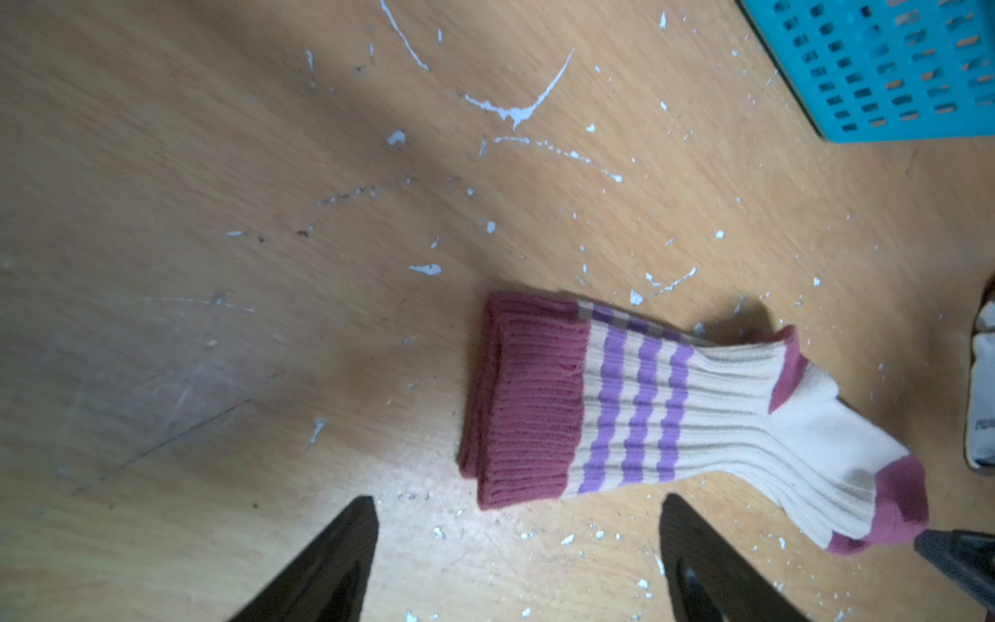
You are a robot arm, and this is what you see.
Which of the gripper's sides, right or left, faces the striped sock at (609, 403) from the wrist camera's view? Right
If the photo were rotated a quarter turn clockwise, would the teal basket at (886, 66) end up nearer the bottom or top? Bottom
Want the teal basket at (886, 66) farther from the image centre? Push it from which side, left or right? Left
